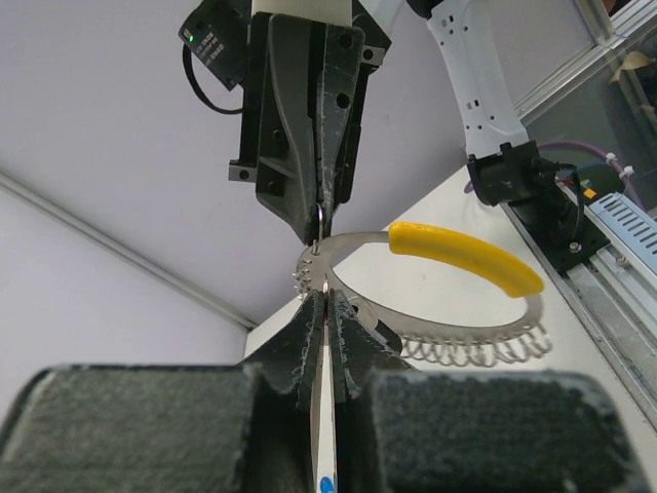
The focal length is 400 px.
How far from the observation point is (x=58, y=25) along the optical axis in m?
0.665

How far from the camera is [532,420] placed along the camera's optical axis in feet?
0.104

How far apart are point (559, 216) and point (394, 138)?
0.383 metres

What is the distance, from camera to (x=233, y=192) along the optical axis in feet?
2.873

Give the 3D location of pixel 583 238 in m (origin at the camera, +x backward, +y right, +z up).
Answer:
(-0.508, 0.324, 0.015)

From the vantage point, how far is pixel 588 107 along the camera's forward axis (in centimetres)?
73.9

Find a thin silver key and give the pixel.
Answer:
[324,411]

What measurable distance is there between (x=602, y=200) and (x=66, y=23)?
2.854 ft

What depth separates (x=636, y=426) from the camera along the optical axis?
0.368 metres

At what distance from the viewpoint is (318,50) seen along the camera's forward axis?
21.6 cm

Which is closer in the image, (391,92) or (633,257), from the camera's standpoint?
(633,257)

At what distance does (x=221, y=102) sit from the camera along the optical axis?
2.445 feet

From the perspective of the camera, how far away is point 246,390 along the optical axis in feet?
0.110

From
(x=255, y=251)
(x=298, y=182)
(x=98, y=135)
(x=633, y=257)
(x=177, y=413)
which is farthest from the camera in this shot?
(x=255, y=251)

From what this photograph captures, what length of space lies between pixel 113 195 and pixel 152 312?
0.277 meters

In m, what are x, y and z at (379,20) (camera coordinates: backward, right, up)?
(-0.369, 0.046, 0.213)

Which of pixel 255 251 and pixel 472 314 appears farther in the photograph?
pixel 255 251

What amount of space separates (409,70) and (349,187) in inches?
22.65
